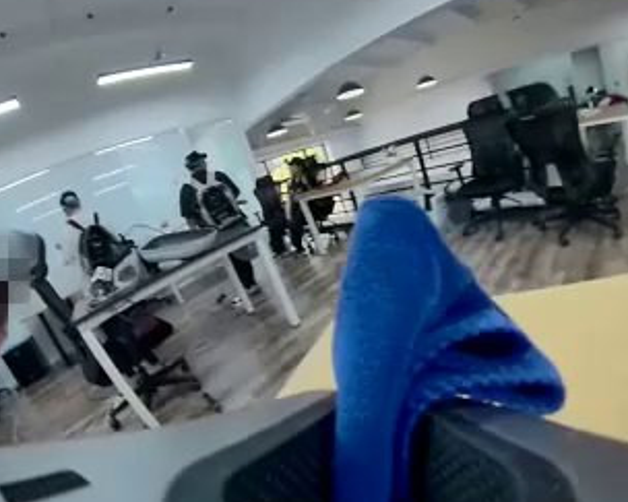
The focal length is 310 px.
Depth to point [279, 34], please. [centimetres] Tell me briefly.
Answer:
Point [279, 34] is at a depth of 399 centimeters.
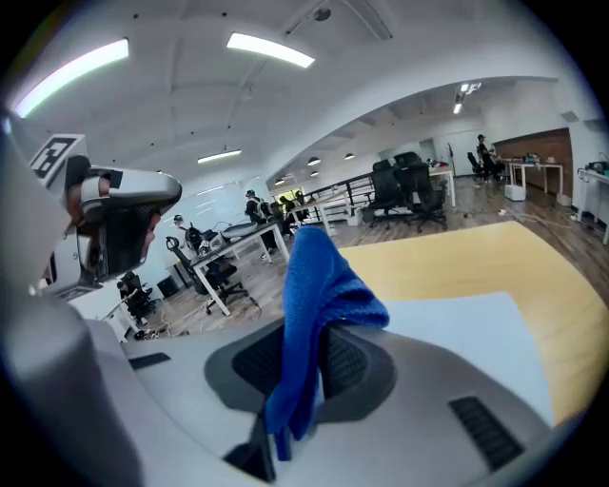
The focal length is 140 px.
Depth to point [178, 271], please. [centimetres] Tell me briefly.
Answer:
Point [178, 271] is at a depth of 332 centimeters.
